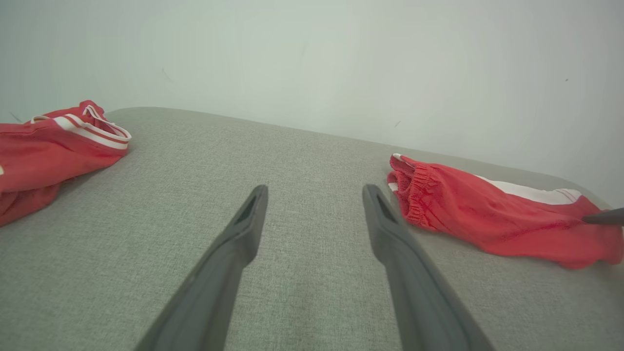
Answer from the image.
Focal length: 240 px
Question: What's the distance from my viewpoint to the surface at (499, 42)?
Answer: 0.512 m.

Question: What distance separates the surface at (100, 147) from the camera?
Answer: 0.263 m.

Question: In this picture, how far from the camera is the surface at (533, 321)?
Answer: 0.206 m.

Question: Distance to the surface at (473, 189) exceeds distance to the surface at (110, 242) by how much?
Answer: 0.061 m.

Question: depth from camera for the surface at (83, 276)
Answer: 0.174 m.

